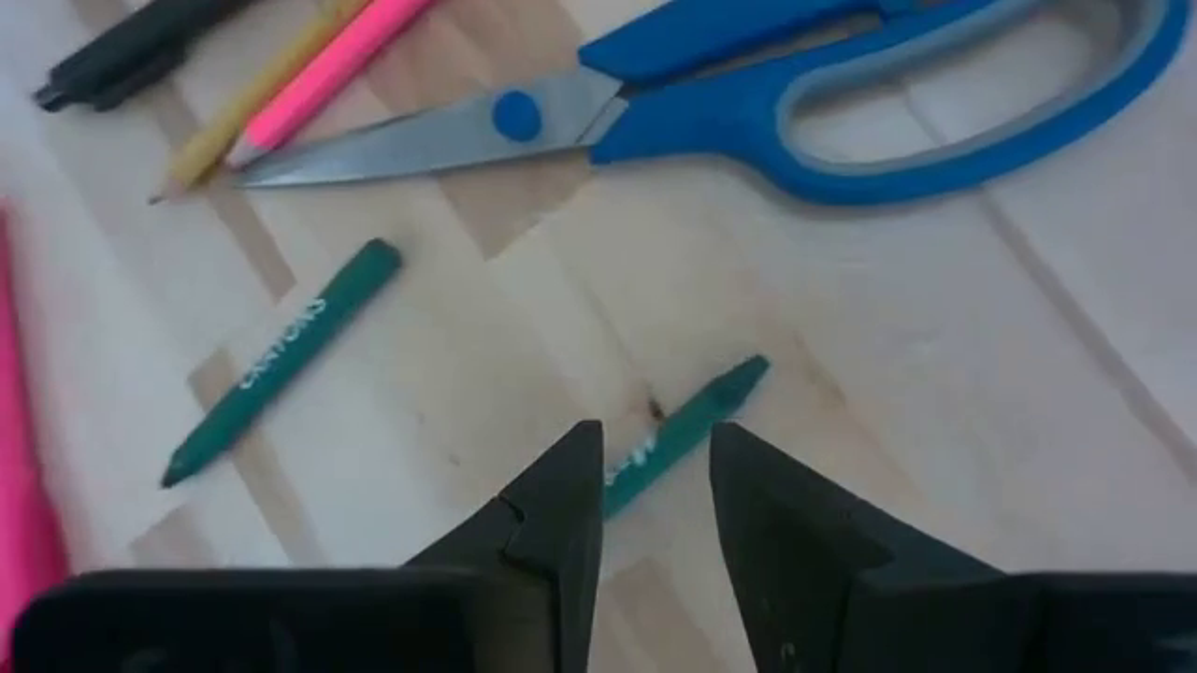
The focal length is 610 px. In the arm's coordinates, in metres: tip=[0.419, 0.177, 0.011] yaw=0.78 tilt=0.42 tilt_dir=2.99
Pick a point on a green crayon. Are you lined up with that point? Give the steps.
Green crayon: pixel (683, 434)
Where the gripper would land: (671, 427)
Offset right in the image ≈ 0.003 m
Offset up in the image ≈ -0.001 m
Image right, in the arm's axes = (cos(yaw), sin(yaw)) = (cos(0.78), sin(0.78)) = (0.711, 0.703)
Image up, in the arm's axes = (-sin(yaw), cos(yaw)) = (-0.703, 0.711)
Move = offset right * image right + offset up * image up = 0.003 * (0.711, 0.703) + (-0.001) * (-0.703, 0.711) = (0.003, 0.001) m
Goal = tip + move = (0.419, 0.177) + (0.003, 0.001) = (0.422, 0.178) m
Length of the move = sqrt(0.003^2 + 0.001^2) = 0.003 m
Lined up (within 0.02 m)? 0.003 < 0.02, so yes
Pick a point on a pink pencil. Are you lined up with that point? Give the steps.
Pink pencil: pixel (333, 71)
Where the gripper would land: (671, 427)
Offset right in the image ≈ -0.079 m
Offset up in the image ≈ 0.081 m
Image right, in the arm's axes = (cos(yaw), sin(yaw)) = (cos(0.78), sin(0.78)) = (0.711, 0.703)
Image up, in the arm's axes = (-sin(yaw), cos(yaw)) = (-0.703, 0.711)
Move = offset right * image right + offset up * image up = -0.079 * (0.711, 0.703) + 0.081 * (-0.703, 0.711) = (-0.113, 0.002) m
Goal = tip + move = (0.419, 0.177) + (-0.113, 0.002) = (0.306, 0.179) m
Length of the move = sqrt((-0.113)^2 + 0.002^2) = 0.113 m
Lined up (within 0.02 m)? 0.113 >= 0.02, so no
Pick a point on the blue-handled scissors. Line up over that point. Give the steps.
Blue-handled scissors: pixel (823, 85)
Where the gripper would land: (671, 427)
Offset right in the image ≈ 0.029 m
Offset up in the image ≈ 0.067 m
Image right, in the arm's axes = (cos(yaw), sin(yaw)) = (cos(0.78), sin(0.78)) = (0.711, 0.703)
Image up, in the arm's axes = (-sin(yaw), cos(yaw)) = (-0.703, 0.711)
Move = offset right * image right + offset up * image up = 0.029 * (0.711, 0.703) + 0.067 * (-0.703, 0.711) = (-0.026, 0.068) m
Goal = tip + move = (0.419, 0.177) + (-0.026, 0.068) = (0.393, 0.245) m
Length of the move = sqrt((-0.026)^2 + 0.068^2) = 0.073 m
Lined up before the move (within 0.02 m)? 0.073 >= 0.02, so no
